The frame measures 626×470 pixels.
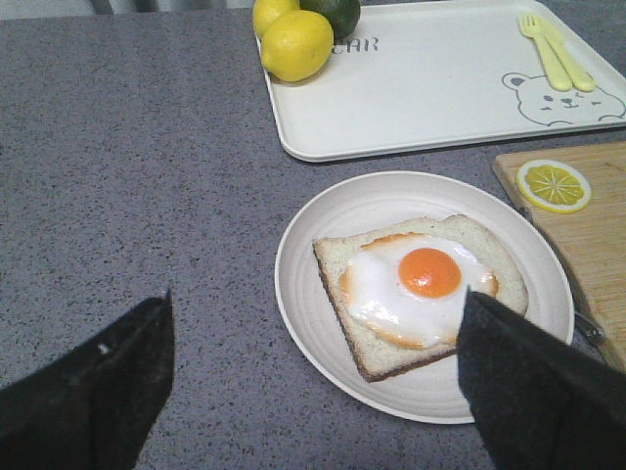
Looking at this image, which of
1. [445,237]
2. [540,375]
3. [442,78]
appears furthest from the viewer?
[442,78]

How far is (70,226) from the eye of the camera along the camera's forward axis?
15.01 inches

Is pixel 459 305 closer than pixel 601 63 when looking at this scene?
Yes

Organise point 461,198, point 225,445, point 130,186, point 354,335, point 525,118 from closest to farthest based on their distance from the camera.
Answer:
point 225,445
point 354,335
point 461,198
point 130,186
point 525,118

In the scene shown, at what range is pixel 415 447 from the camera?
28.1cm

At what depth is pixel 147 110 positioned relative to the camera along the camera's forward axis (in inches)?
18.98

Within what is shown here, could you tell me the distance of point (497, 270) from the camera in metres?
0.337

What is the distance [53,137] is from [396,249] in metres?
0.335

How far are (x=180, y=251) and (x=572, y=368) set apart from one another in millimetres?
324

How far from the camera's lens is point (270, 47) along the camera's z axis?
48.1cm

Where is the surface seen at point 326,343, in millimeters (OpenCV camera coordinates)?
(8, 85, 314)

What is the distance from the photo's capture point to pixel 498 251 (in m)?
0.350

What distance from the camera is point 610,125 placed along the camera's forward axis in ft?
1.550

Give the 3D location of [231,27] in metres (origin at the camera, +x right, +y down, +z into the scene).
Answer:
(-0.102, -0.228, 0.593)

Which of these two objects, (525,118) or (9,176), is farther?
(525,118)

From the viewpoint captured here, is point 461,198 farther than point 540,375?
Yes

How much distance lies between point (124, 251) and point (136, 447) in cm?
30.0

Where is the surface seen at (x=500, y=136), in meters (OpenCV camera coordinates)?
(0.175, -0.072, 0.453)

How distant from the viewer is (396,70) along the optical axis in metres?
0.536

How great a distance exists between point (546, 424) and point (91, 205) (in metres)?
0.389

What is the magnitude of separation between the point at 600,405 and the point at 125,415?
0.074 meters

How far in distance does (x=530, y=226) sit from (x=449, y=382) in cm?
13.1

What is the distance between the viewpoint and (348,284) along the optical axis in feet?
1.053
